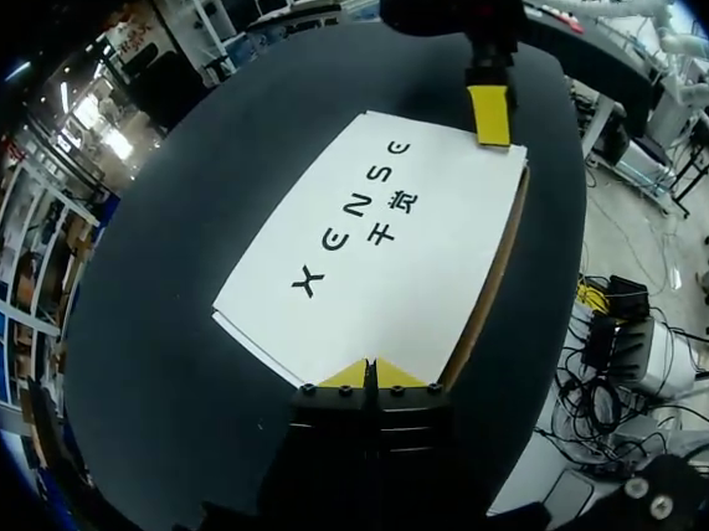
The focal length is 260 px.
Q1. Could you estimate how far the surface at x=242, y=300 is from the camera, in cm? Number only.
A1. 14.7

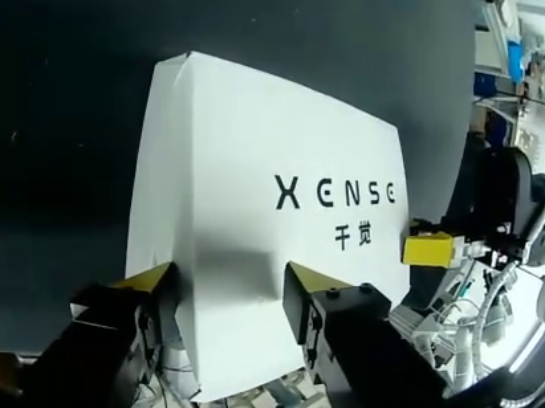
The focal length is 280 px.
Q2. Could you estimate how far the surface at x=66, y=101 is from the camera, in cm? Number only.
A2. 10.5

